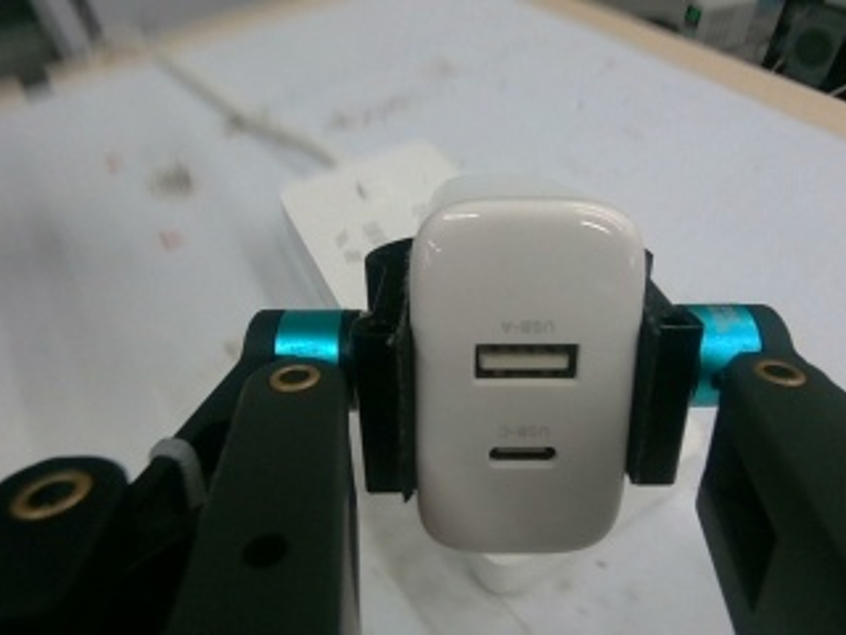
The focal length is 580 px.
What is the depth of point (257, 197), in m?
0.337
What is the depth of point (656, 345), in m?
0.082
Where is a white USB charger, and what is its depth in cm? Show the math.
Pixel: (524, 384)
Edge pixels: (416, 373), (633, 373)
Size in the image = 633 - 416 = 217 px
Actual size: about 3.2 cm
Depth = focal length * actual size / size in the image = 580 * 3.2 / 217 = 8.6 cm
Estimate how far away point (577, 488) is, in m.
0.091
